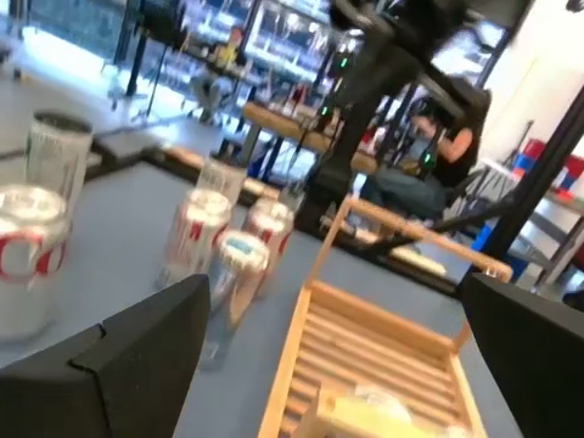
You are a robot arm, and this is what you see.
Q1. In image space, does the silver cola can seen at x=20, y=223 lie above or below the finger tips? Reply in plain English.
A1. The silver cola can seen at x=20, y=223 appears above the finger tips in the shot.

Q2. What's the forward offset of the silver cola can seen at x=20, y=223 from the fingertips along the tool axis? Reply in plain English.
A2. Depth-wise, along the approach, the silver cola can seen at x=20, y=223 lies in front of the fingers by 18.1 cm.

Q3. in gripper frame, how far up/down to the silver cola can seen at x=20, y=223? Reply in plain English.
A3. The up/down move of the end effector in its own frame that lines it up with the silver cola can seen at x=20, y=223 is 4.6 cm down.

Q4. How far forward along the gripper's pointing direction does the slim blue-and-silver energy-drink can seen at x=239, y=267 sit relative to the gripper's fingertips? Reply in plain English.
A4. In the gripper's forward direction, the gap from the tips to the slim blue-and-silver energy-drink can seen at x=239, y=267 measures 21.9 cm.

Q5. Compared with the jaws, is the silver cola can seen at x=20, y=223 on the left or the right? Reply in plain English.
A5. The silver cola can seen at x=20, y=223 is positioned to the gripper's left.

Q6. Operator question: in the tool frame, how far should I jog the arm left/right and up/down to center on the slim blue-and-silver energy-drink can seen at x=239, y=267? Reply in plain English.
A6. To center the slim blue-and-silver energy-drink can seen at x=239, y=267 on the tool axis, the gripper moves 6.6 cm to the left and 10.1 cm down.

